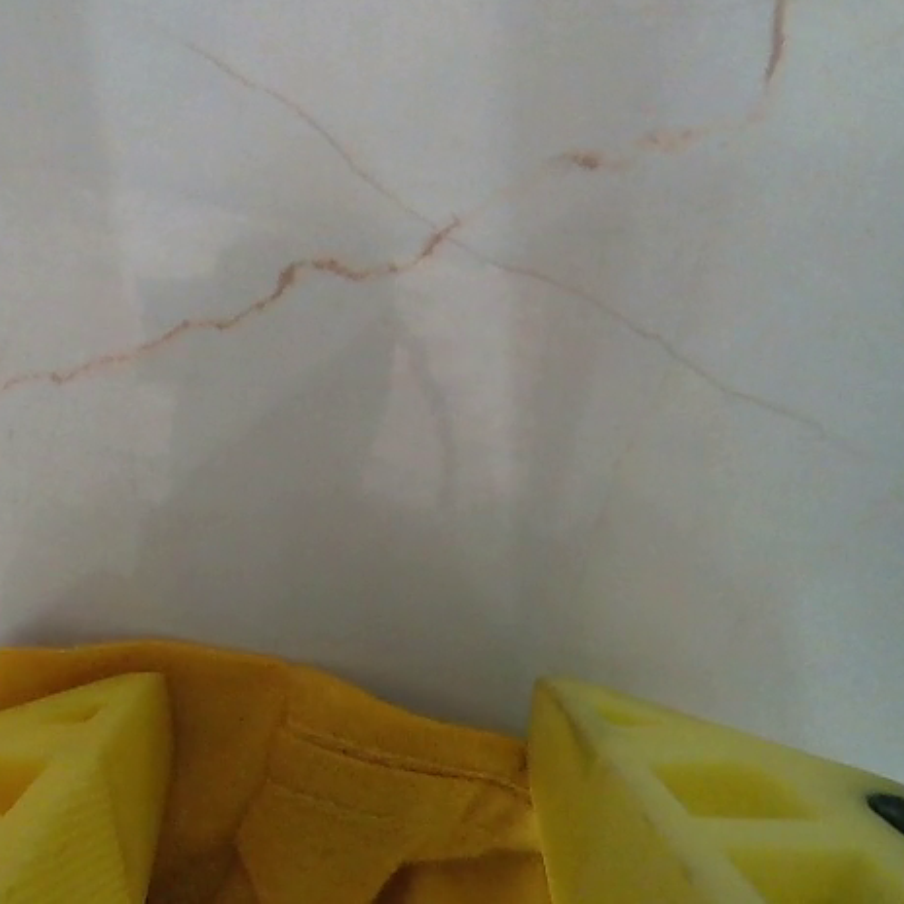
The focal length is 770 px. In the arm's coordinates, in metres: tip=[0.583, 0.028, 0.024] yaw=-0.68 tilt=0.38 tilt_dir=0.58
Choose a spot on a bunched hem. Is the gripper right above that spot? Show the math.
Bunched hem: at (384, 797)
Spot straight below the gripper: (352, 710)
Gap right in the picture ≈ 0.004 m
Gap up in the picture ≈ -0.011 m
Picture right, in the arm's axes = (cos(yaw), sin(yaw)) = (cos(-0.68), sin(-0.68)) = (0.778, -0.629)
Picture up, in the arm's axes = (-sin(yaw), cos(yaw)) = (0.629, 0.778)
Move = gap right × picture right + gap up × picture up = 0.004 × (0.778, -0.629) + (-0.011) × (0.629, 0.778) = (-0.004, -0.011) m
Goal = tip + move = (0.583, 0.028) + (-0.004, -0.011) = (0.579, 0.017) m
Length of the move = √((-0.004)² + (-0.011)²) = 0.012 m
Lined up (within 0.02 m)? 0.012 < 0.02, so yes
